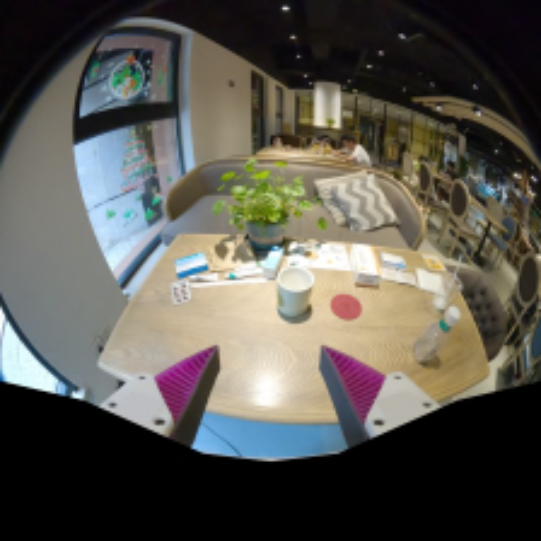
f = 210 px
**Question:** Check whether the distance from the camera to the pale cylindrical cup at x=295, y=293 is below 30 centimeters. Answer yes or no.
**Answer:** no

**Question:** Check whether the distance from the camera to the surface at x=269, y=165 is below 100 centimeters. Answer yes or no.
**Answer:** no

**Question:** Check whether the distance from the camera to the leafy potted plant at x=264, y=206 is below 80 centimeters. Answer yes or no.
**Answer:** yes

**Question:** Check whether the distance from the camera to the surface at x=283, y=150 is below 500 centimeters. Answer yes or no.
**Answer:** yes

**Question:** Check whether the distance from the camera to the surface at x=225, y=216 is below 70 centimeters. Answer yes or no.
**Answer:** no

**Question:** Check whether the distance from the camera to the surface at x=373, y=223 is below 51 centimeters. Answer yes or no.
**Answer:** no

